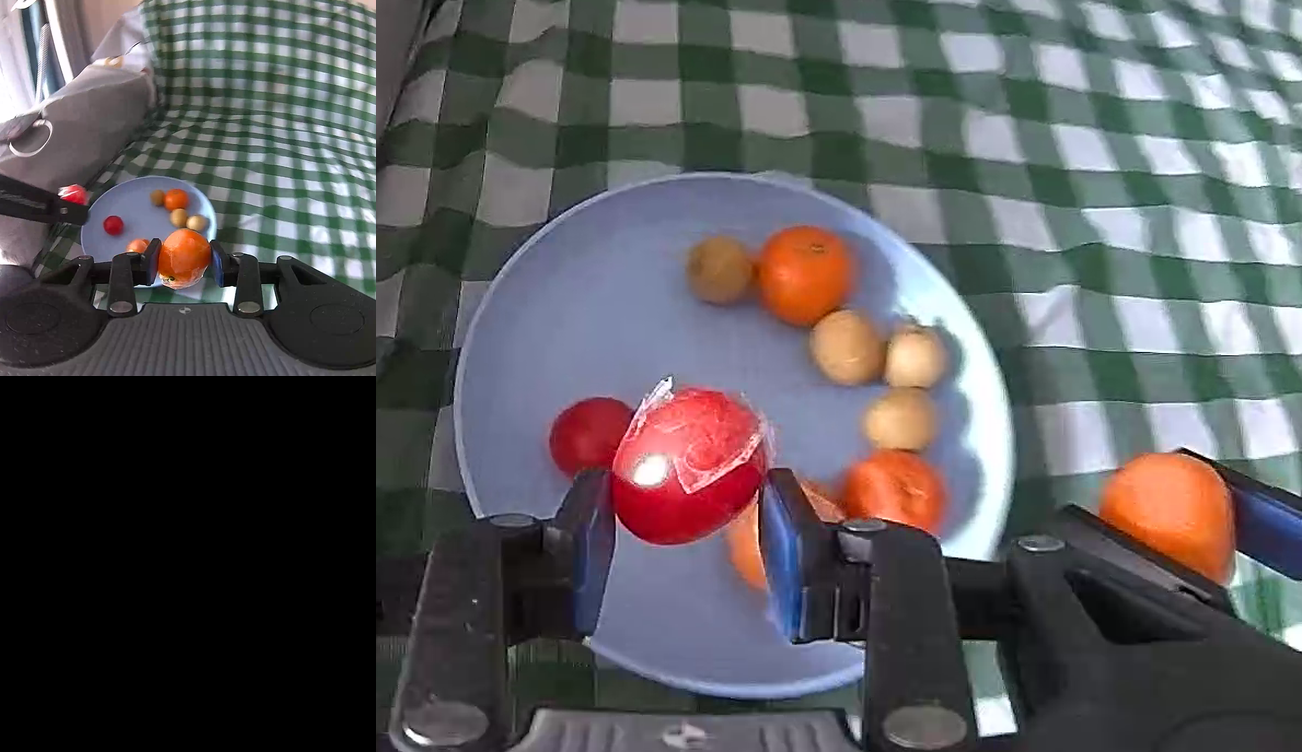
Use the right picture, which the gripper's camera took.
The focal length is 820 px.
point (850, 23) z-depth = 0.416 m.
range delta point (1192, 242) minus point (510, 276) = 0.151 m.
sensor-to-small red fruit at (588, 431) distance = 0.252 m.
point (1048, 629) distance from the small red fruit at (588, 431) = 0.197 m.
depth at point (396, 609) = 0.084 m.
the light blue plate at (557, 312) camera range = 0.278 m.
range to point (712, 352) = 0.300 m.
